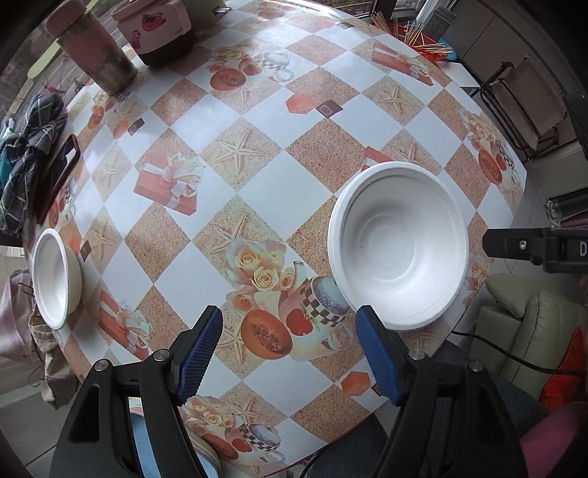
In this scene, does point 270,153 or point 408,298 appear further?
point 270,153

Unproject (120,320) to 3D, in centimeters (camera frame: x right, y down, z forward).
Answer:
(-19.0, 7.9, 19.5)

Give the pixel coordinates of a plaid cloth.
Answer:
(26, 157)

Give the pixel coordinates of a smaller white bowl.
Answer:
[55,277]

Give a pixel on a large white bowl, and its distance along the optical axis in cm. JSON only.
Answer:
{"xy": [398, 246], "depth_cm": 18.8}

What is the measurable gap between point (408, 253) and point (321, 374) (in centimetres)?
13.8

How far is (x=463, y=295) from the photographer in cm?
18.7

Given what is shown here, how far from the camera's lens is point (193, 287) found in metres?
0.196

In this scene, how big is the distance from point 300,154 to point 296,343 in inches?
6.93

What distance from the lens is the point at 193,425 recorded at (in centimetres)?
18.6

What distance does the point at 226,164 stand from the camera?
0.666 feet

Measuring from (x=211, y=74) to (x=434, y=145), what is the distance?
0.287 metres

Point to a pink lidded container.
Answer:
[158, 26]

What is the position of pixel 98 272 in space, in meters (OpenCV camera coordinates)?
(-0.228, 0.026, 0.199)

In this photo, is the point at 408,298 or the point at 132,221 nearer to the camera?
the point at 408,298

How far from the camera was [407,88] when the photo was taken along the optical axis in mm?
202

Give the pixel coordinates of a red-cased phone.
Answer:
[59, 176]

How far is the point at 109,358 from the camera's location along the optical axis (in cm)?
19.1

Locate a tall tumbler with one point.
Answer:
(92, 55)

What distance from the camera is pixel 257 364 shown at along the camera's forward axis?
0.191m

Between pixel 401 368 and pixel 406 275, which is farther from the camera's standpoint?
pixel 406 275

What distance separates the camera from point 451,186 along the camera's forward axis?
196mm

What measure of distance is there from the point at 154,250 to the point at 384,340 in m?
0.212
